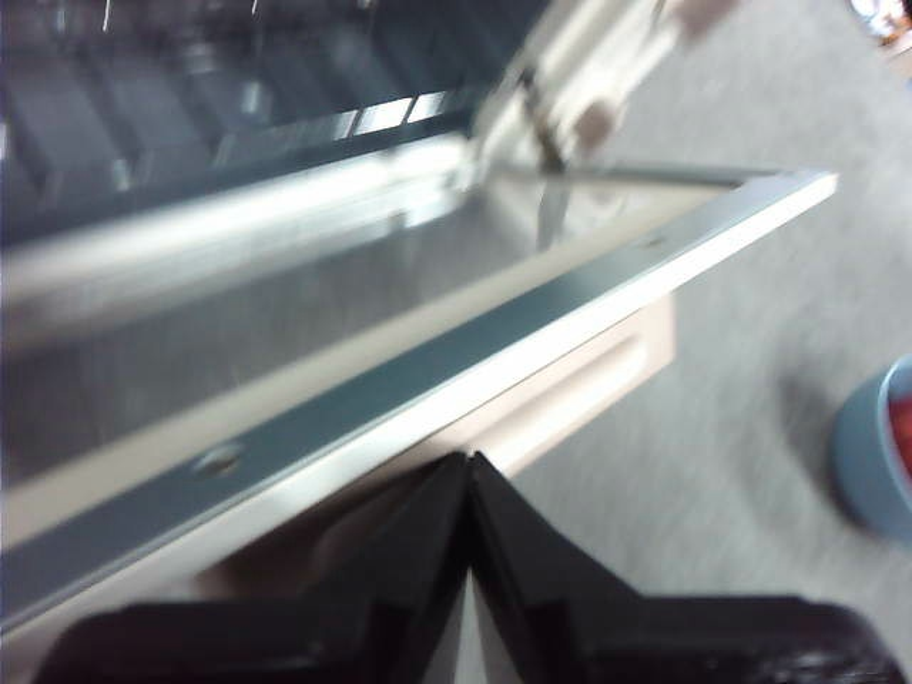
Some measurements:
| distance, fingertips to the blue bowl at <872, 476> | 34.3 cm |
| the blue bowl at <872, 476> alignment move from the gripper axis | 23.1 cm to the right and 13.1 cm down |
